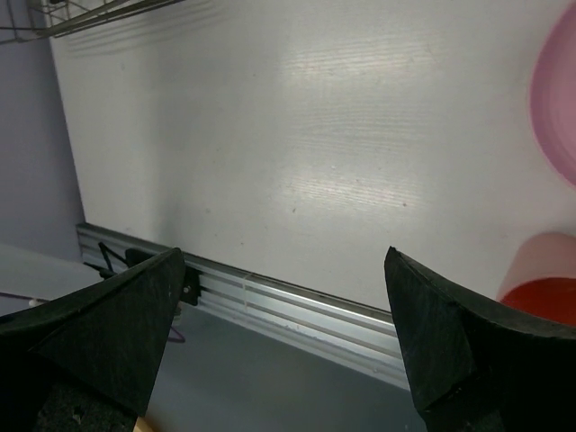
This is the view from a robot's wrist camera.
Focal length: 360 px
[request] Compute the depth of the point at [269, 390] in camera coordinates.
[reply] About 23 in
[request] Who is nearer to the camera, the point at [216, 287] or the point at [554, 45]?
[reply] The point at [554, 45]
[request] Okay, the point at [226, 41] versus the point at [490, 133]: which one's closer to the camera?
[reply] The point at [490, 133]
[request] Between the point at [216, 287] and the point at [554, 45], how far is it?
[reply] About 21 in
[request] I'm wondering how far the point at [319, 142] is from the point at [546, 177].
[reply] About 9 in
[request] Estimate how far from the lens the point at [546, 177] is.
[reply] About 12 in
